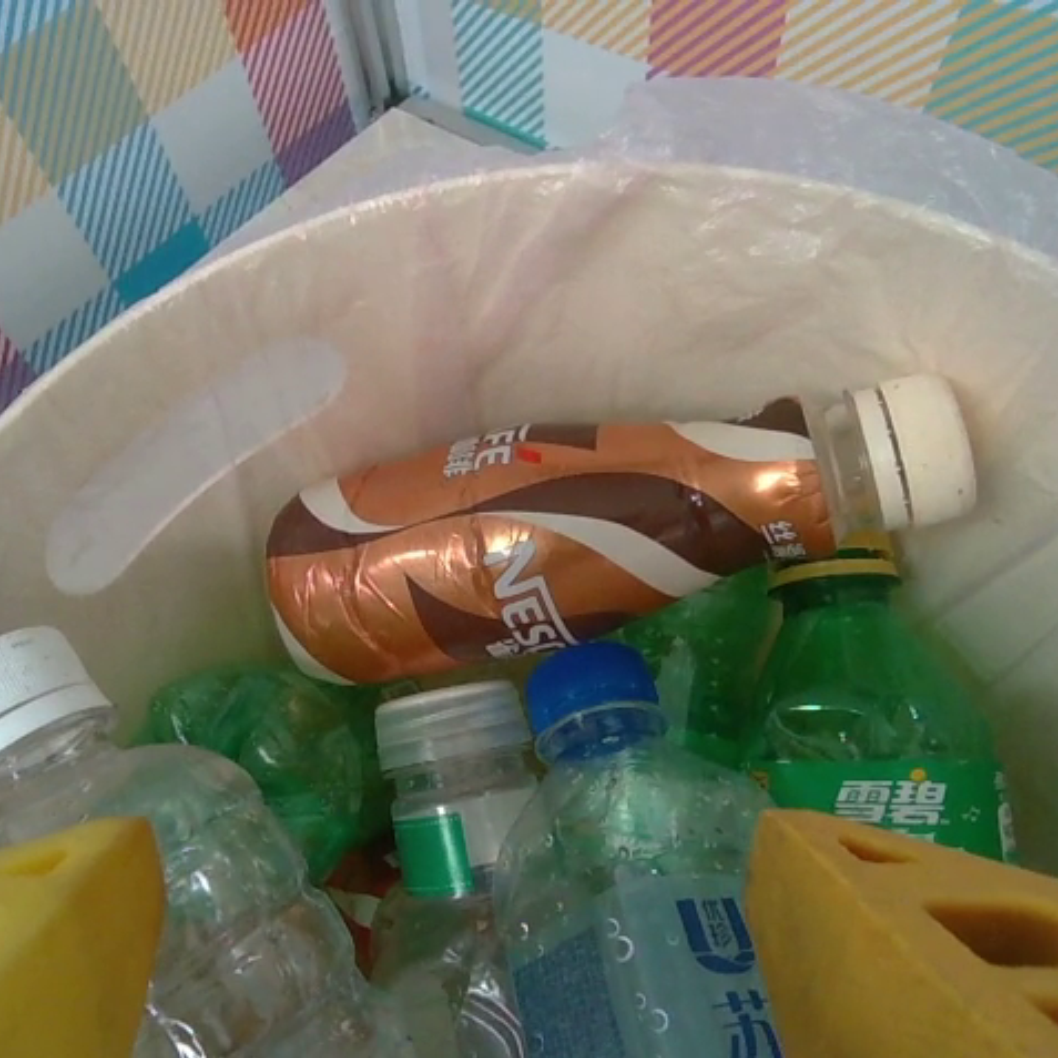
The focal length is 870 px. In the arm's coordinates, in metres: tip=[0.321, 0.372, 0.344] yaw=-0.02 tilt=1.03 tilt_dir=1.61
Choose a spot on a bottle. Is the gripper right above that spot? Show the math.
Bottle: at (617, 892)
Spot straight below the gripper: (507, 974)
Gap right in the image ≈ 0.024 m
Gap up in the image ≈ 0.011 m
Image right, in the arm's axes = (cos(yaw), sin(yaw)) = (cos(-0.02), sin(-0.02)) = (1.000, -0.020)
Image up, in the arm's axes = (-sin(yaw), cos(yaw)) = (0.020, 1.000)
Move = gap right × image right + gap up × image up = 0.024 × (1.000, -0.020) + 0.011 × (0.020, 1.000) = (0.024, 0.011) m
Target = tip + move = (0.321, 0.372) + (0.024, 0.011) = (0.345, 0.383) m
Length of the move = √(0.024² + 0.011²) = 0.026 m
Lined up (within 0.02 m)? 0.026 ≥ 0.02, so no
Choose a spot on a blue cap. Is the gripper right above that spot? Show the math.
Blue cap: at (588, 675)
Spot straight below the gripper: (507, 974)
Gap right in the image ≈ 0.024 m
Gap up in the image ≈ 0.065 m
Image right, in the arm's axes = (cos(yaw), sin(yaw)) = (cos(-0.02), sin(-0.02)) = (1.000, -0.020)
Image up, in the arm's axes = (-sin(yaw), cos(yaw)) = (0.020, 1.000)
Move = gap right × image right + gap up × image up = 0.024 × (1.000, -0.020) + 0.065 × (0.020, 1.000) = (0.025, 0.065) m
Target = tip + move = (0.321, 0.372) + (0.025, 0.065) = (0.346, 0.437) m
Length of the move = √(0.025² + 0.065²) = 0.070 m
Lined up (within 0.02 m)? 0.070 ≥ 0.02, so no
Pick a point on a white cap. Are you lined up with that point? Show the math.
White cap: at (21, 682)
Spot straight below the gripper: (507, 974)
Gap right in the image ≈ -0.086 m
Gap up in the image ≈ 0.045 m
Image right, in the arm's axes = (cos(yaw), sin(yaw)) = (cos(-0.02), sin(-0.02)) = (1.000, -0.020)
Image up, in the arm's axes = (-sin(yaw), cos(yaw)) = (0.020, 1.000)
Move = gap right × image right + gap up × image up = -0.086 × (1.000, -0.020) + 0.045 × (0.020, 1.000) = (-0.085, 0.047) m
Target = tip + move = (0.321, 0.372) + (-0.085, 0.047) = (0.236, 0.419) m
Length of the move = √((-0.085)² + 0.047²) = 0.097 m
Lined up (within 0.02 m)? 0.097 ≥ 0.02, so no
